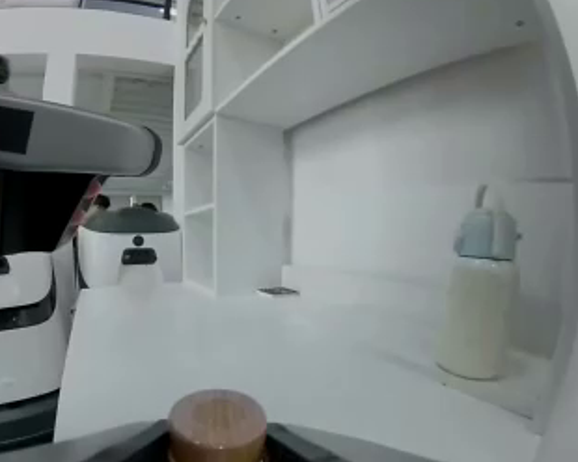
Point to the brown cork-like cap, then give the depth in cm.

219,444, 5.6 cm

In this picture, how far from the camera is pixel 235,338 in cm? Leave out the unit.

42.6

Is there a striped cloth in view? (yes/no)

No.

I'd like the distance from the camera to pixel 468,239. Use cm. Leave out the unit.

30.6

